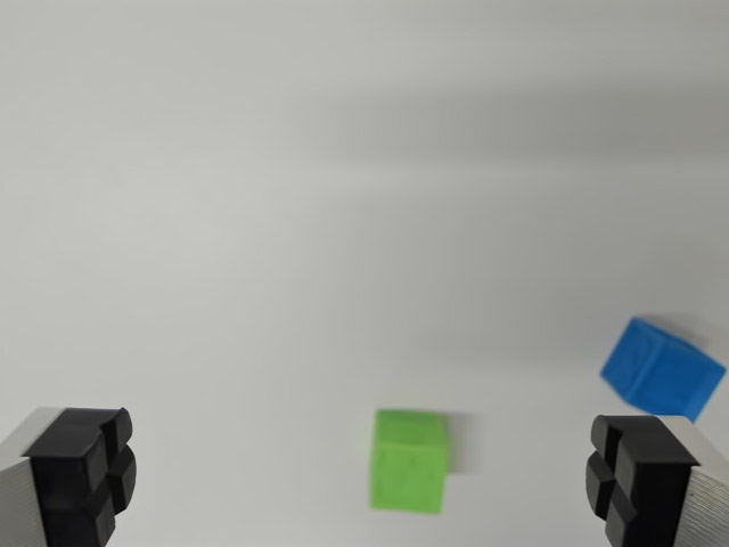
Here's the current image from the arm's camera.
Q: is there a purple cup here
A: no
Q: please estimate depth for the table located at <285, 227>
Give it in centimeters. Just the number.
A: 44.0
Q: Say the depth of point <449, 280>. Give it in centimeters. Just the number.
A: 45.0
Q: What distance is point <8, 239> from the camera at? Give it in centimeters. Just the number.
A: 44.2
